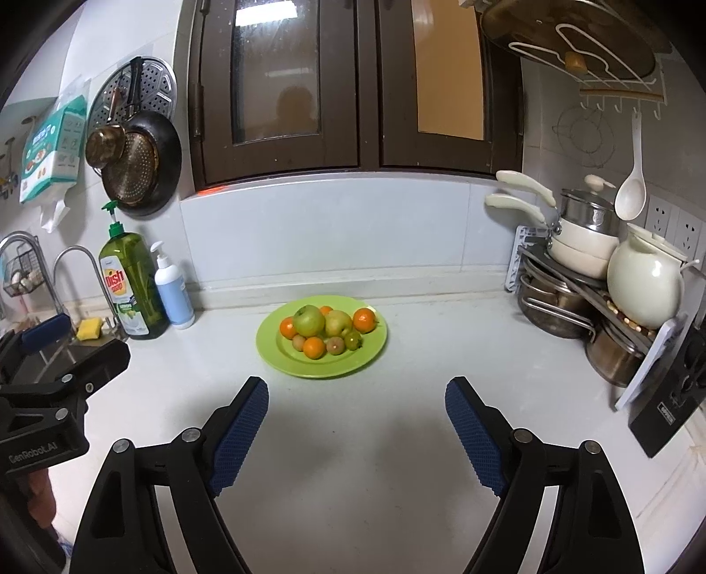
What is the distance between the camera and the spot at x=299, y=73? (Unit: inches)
16.0 inches.
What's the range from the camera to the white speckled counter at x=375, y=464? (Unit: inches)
10.7 inches.
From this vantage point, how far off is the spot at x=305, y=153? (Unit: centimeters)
49.1 centimeters.
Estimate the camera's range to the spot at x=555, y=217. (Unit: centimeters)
42.2 centimeters.
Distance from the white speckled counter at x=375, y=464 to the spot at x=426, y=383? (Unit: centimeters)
14.6 centimeters.
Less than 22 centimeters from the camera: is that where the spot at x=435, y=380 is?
No.
